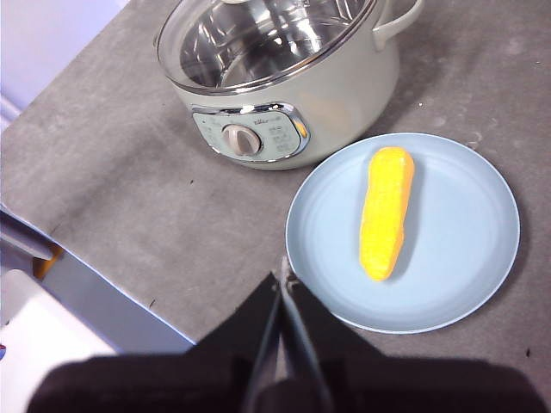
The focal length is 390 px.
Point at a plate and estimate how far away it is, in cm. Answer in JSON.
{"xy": [461, 225], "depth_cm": 34.5}
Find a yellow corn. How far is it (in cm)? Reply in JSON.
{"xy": [391, 167], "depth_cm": 35.7}
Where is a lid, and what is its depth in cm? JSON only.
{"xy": [219, 46], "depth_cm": 48.2}
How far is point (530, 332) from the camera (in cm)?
29.0
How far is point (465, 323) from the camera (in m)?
0.31
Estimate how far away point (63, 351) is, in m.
0.42
